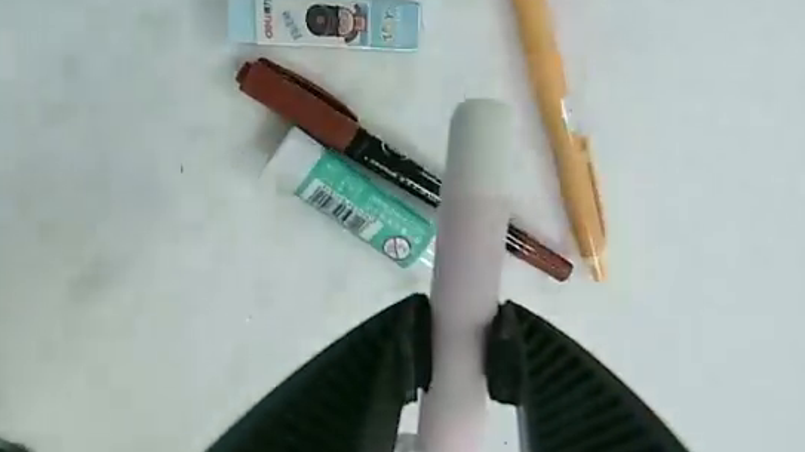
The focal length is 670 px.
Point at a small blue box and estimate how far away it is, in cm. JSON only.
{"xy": [266, 20], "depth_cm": 21.9}
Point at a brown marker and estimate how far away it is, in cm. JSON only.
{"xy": [279, 88], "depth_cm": 22.9}
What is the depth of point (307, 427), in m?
0.10
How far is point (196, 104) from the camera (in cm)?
22.6
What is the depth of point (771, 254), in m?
0.30
